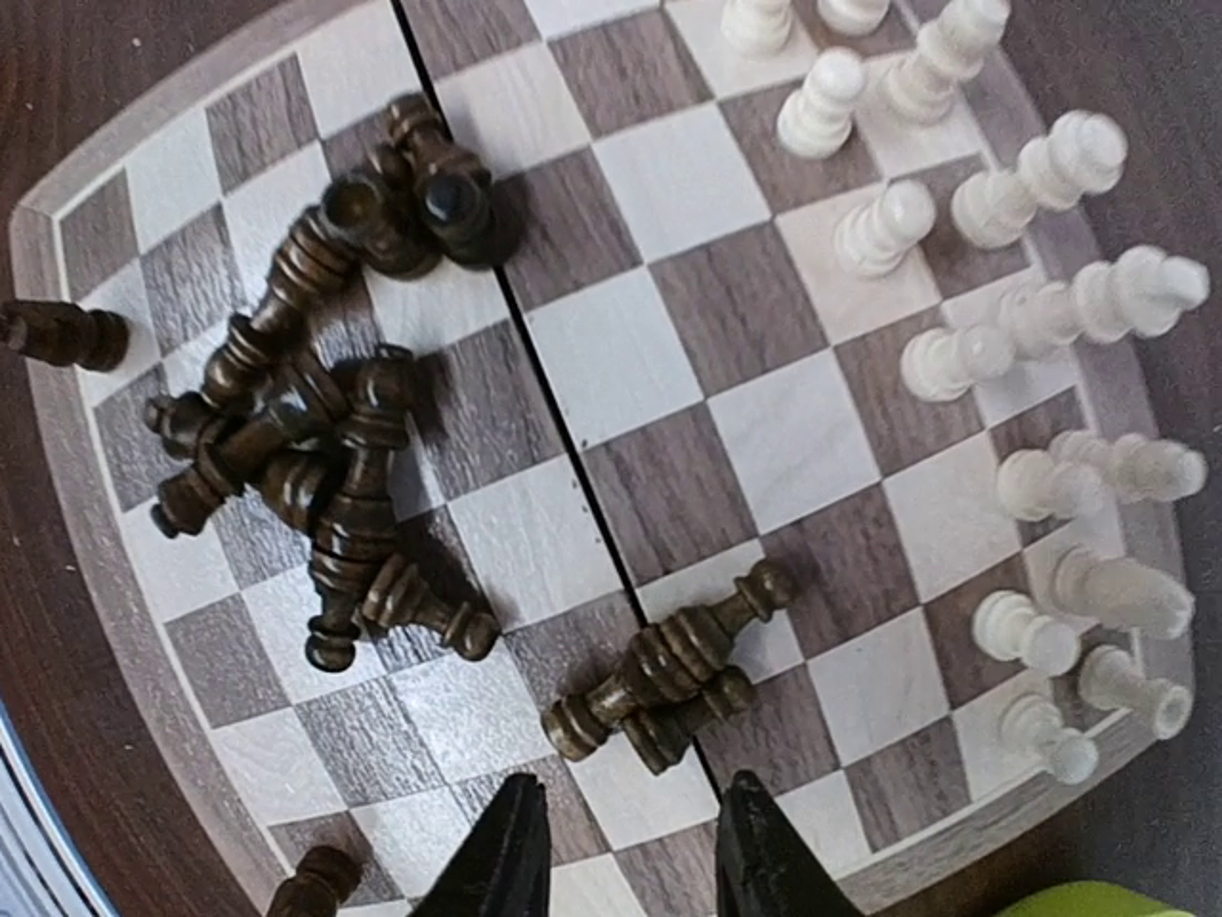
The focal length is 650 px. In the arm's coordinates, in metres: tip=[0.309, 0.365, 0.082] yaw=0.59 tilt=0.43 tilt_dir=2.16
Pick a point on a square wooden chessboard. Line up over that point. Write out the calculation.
Square wooden chessboard: pixel (676, 405)
Going straight down, the gripper lands at: (630, 731)
Offset right in the image ≈ 0.011 m
Offset up in the image ≈ 0.065 m
Image right, in the arm's axes = (cos(yaw), sin(yaw)) = (cos(0.59), sin(0.59)) = (0.831, 0.556)
Image up, in the arm's axes = (-sin(yaw), cos(yaw)) = (-0.556, 0.831)
Move = offset right * image right + offset up * image up = 0.011 * (0.831, 0.556) + 0.065 * (-0.556, 0.831) = (-0.027, 0.060) m
Target = tip + move = (0.309, 0.365) + (-0.027, 0.060) = (0.282, 0.425) m
Distance to move = sqrt((-0.027)^2 + 0.060^2) = 0.066 m
Lined up to begin with (within 0.02 m)? 0.066 >= 0.02, so no
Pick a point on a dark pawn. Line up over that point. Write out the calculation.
Dark pawn: pixel (100, 333)
Going straight down, the gripper lands at: (630, 731)
Offset right in the image ≈ -0.130 m
Offset up in the image ≈ 0.087 m
Image right, in the arm's axes = (cos(yaw), sin(yaw)) = (cos(0.59), sin(0.59)) = (0.831, 0.556)
Image up, in the arm's axes = (-sin(yaw), cos(yaw)) = (-0.556, 0.831)
Move = offset right * image right + offset up * image up = -0.130 * (0.831, 0.556) + 0.087 * (-0.556, 0.831) = (-0.156, 0.000) m
Target = tip + move = (0.309, 0.365) + (-0.156, 0.000) = (0.153, 0.365) m
Distance to move = sqrt((-0.156)^2 + 0.000^2) = 0.156 m
Lined up to begin with (within 0.02 m)? 0.156 >= 0.02, so no
